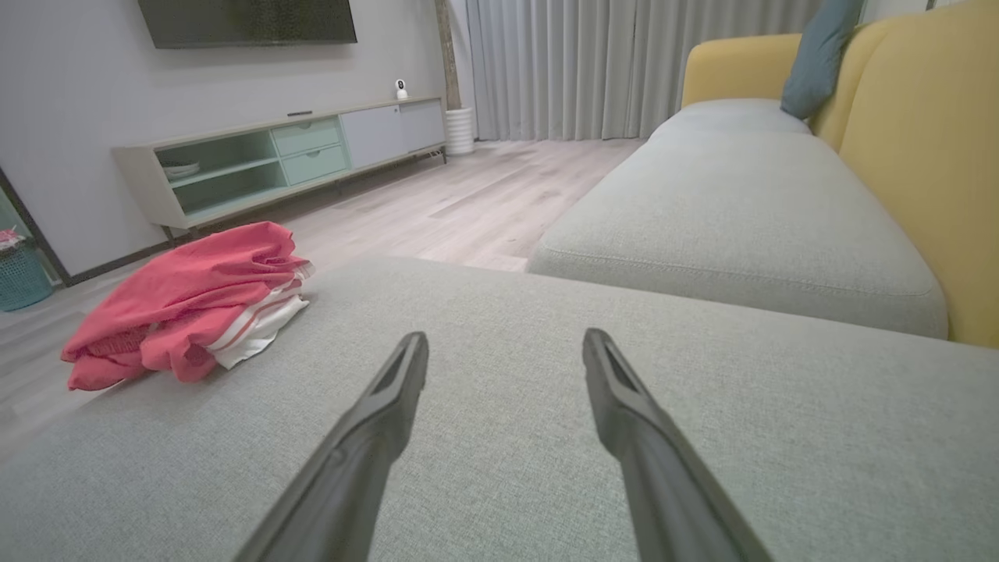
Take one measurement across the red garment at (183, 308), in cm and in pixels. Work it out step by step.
Real span ≈ 22.7 cm
Opposite edges: (102, 388), (272, 223)
Span in the image = √((272 − 102)² + (388 − 223)²) = 237 px
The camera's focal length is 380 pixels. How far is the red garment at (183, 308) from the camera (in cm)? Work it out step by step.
Distance from the camera = focal length × real span ÷ span in the image = 380 × 22.7 ÷ 237 = 36.4 cm
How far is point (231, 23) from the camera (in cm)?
194.2
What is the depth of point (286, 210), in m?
2.37
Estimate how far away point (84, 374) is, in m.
0.34
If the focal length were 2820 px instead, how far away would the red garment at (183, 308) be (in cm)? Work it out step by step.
Distance from the camera = focal length × real span ÷ span in the image = 2820 × 22.7 ÷ 237 = 270.1 cm
